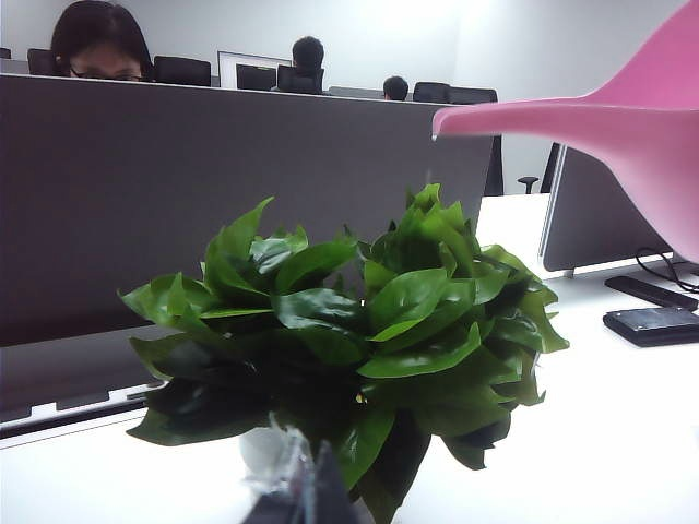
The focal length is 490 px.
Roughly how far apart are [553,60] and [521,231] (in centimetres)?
256.2

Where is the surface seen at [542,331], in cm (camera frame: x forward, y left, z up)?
(28.5, -10.5, -3.9)

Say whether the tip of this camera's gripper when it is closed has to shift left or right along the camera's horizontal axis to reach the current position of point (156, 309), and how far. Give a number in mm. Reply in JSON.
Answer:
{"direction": "left", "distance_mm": 95}

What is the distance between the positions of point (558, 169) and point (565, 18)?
2997mm

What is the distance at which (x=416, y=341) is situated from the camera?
25.4cm

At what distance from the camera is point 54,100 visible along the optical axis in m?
0.56

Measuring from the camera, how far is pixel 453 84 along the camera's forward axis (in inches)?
160.33

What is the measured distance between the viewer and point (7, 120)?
21.23 inches

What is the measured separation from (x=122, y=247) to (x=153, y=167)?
109 millimetres

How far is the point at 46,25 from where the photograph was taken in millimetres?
2907

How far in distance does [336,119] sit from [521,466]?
50.3cm

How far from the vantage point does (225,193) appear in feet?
2.21

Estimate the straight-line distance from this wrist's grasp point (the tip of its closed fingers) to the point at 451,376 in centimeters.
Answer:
16.0

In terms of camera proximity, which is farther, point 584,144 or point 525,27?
point 525,27

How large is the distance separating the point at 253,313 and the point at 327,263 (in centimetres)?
7.3

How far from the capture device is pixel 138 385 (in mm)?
651

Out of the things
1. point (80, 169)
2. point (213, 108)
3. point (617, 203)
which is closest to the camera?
point (80, 169)

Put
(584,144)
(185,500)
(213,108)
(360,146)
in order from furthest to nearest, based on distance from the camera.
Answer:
(360,146)
(213,108)
(185,500)
(584,144)

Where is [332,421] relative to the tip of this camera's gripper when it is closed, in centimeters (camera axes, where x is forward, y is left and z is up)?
(17.3, 0.5, -4.8)

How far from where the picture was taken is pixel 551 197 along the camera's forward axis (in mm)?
983

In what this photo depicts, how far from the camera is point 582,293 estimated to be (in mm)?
991

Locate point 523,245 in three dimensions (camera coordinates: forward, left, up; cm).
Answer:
(131.5, -43.7, 4.8)

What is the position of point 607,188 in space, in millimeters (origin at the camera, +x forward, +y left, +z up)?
(1039, -519, 156)

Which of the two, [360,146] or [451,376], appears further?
[360,146]

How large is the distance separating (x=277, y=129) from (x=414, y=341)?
49.9 cm

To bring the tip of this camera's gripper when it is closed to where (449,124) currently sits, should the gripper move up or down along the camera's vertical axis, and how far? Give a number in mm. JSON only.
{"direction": "up", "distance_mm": 126}
